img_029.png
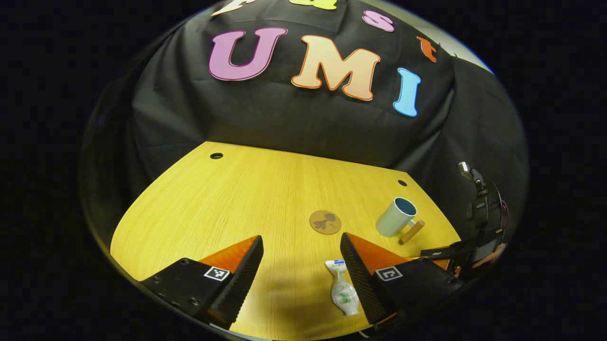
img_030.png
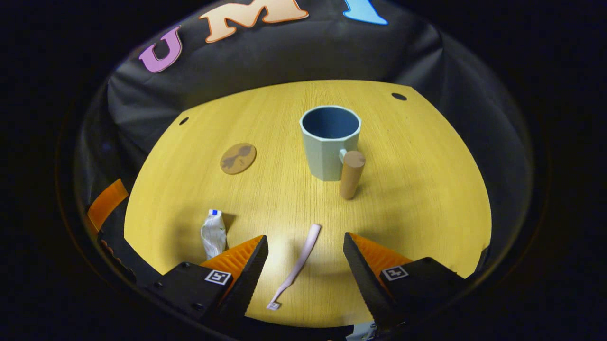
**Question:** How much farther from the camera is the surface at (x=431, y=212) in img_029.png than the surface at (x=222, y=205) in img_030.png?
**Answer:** 17.7 centimeters

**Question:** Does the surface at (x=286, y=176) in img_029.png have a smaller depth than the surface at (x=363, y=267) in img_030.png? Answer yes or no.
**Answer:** no

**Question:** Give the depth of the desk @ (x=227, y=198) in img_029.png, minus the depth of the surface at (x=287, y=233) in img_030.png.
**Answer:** 14.7 centimeters

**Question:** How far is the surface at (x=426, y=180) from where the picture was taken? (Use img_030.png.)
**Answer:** 20.9 centimeters

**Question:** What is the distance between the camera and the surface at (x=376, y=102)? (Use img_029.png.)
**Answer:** 55.0 centimeters

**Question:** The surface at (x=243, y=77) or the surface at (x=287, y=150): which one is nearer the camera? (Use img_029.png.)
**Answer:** the surface at (x=243, y=77)

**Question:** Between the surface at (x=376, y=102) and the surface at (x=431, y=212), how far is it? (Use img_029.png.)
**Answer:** 57.9 centimeters

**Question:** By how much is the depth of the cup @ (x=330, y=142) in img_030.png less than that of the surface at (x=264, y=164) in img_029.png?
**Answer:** 38.0 centimeters

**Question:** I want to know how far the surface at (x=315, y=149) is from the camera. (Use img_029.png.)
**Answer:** 67.7 centimeters

